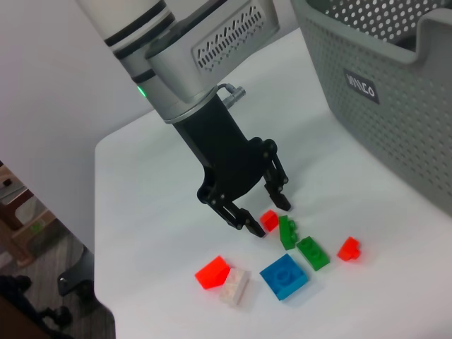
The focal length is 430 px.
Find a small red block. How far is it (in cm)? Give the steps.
Pixel: (268, 219)
Opposite edges: (265, 213), (275, 228)
Size in pixels = √((275 − 265)² + (228 − 213)²) = 18 px
Real size ≈ 1.9 cm
Depth = focal length × real size ÷ size in pixels = 430 × 1.9 ÷ 18 = 45.4 cm
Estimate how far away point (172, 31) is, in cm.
29.8
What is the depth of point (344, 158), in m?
0.469
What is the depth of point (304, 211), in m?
0.437
